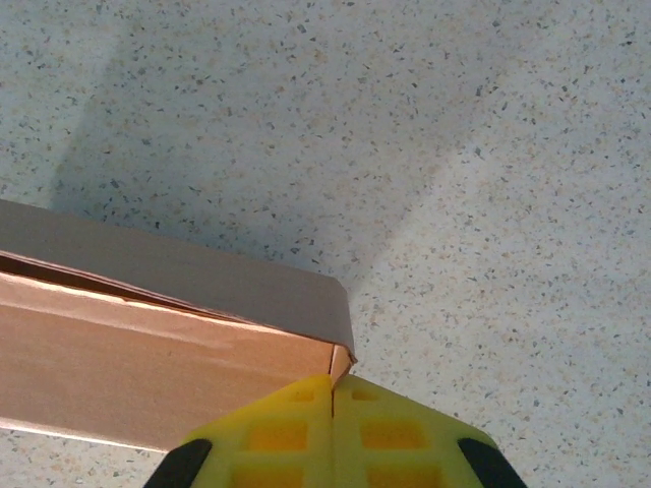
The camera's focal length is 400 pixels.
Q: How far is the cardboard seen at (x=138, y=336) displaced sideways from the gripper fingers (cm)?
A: left by 5.1 cm
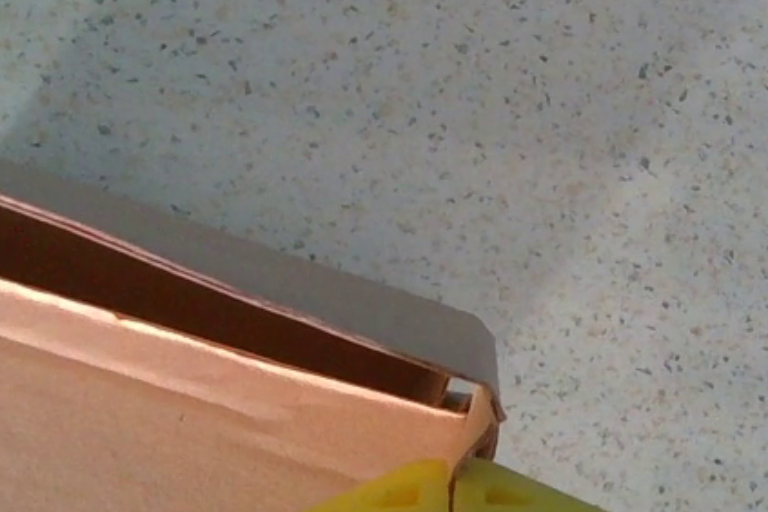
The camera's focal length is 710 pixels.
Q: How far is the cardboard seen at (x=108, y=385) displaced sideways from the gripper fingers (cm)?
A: left by 5.1 cm
